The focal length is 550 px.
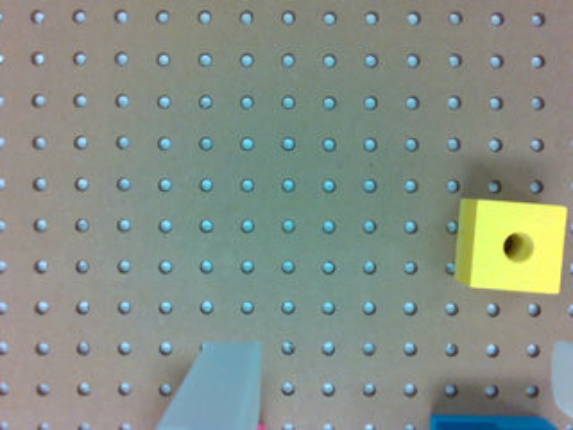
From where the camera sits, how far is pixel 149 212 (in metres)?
0.339

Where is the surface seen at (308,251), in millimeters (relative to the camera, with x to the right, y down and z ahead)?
(13, 23, 340)

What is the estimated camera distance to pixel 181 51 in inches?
13.22

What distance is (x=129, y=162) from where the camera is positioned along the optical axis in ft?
1.108

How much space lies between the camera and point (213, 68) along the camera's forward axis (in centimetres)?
33.6

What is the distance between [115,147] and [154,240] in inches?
2.43

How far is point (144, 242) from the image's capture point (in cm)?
33.9

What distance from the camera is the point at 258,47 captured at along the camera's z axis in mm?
336

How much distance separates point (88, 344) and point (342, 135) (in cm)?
20.3

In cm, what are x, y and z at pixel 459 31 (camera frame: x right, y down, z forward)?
(10.4, -11.1, 33.6)

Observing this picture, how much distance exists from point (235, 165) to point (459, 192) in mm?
139

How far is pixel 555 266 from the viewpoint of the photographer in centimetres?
31.1

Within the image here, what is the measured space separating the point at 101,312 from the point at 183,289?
5.2 cm

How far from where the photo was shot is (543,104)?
1.111 feet
